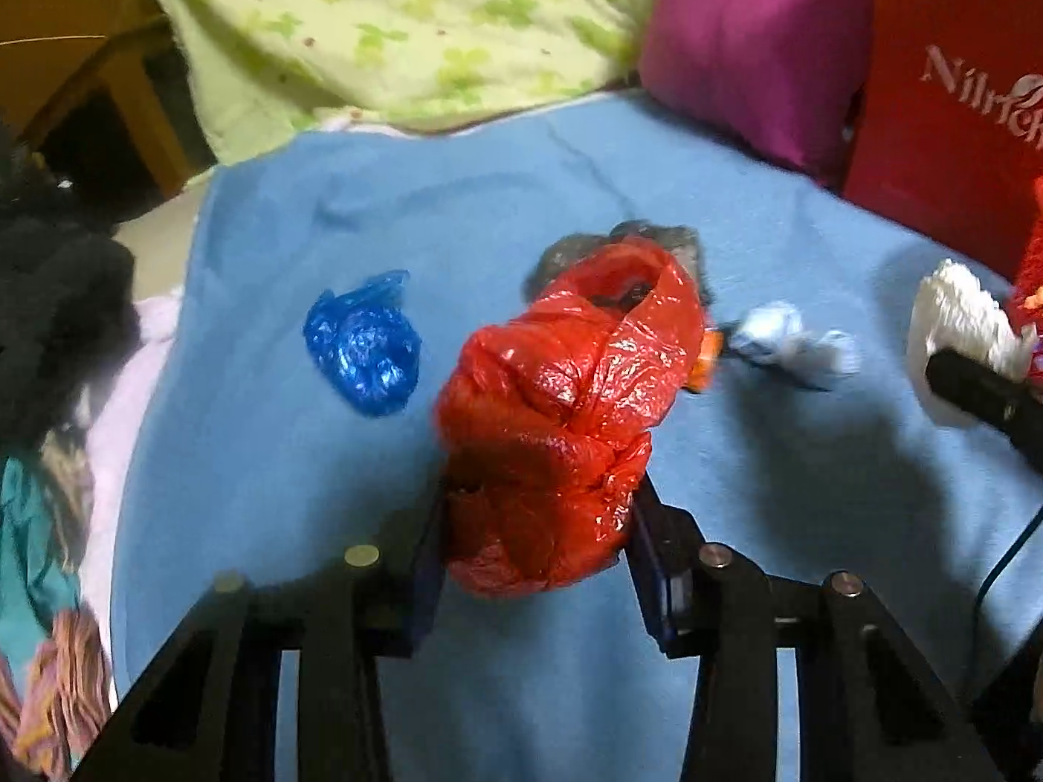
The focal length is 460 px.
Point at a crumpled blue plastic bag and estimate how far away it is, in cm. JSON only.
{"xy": [361, 345], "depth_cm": 28.4}
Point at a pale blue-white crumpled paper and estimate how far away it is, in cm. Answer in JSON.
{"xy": [792, 341], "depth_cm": 24.6}
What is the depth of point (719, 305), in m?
0.295
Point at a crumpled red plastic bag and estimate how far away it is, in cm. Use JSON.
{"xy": [571, 393], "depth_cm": 9.9}
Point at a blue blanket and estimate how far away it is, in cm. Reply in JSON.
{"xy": [458, 214], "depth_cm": 43.8}
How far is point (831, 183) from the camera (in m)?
0.369
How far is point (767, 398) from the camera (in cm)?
24.4
